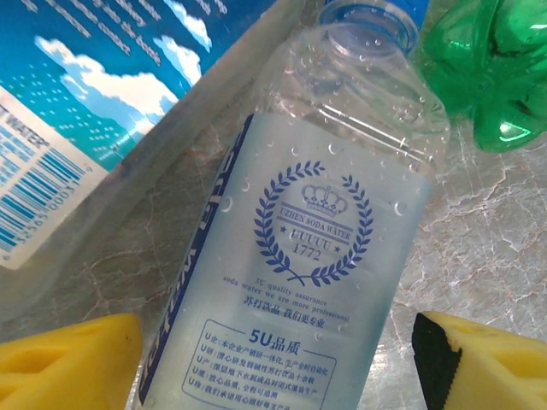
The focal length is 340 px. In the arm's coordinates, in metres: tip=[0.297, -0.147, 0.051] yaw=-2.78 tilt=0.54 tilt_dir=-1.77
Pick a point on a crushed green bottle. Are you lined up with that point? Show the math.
Crushed green bottle: pixel (487, 46)
Going straight down, the gripper lands at: (273, 330)
Error right in the picture ≈ 0.074 m
Error up in the picture ≈ 0.086 m
Picture right, in the arm's axes = (cos(yaw), sin(yaw)) = (cos(-2.78), sin(-2.78)) = (-0.935, -0.354)
Picture up, in the arm's axes = (-sin(yaw), cos(yaw)) = (0.354, -0.935)
Move = error right · picture right + error up · picture up = 0.074 · (-0.935, -0.354) + 0.086 · (0.354, -0.935) = (-0.039, -0.107) m
Goal = tip + move = (0.297, -0.147) + (-0.039, -0.107) = (0.258, -0.254) m
Length of the move = √((-0.039)² + (-0.107)²) = 0.114 m
Lined up (within 0.02 m)? 0.114 ≥ 0.02, so no
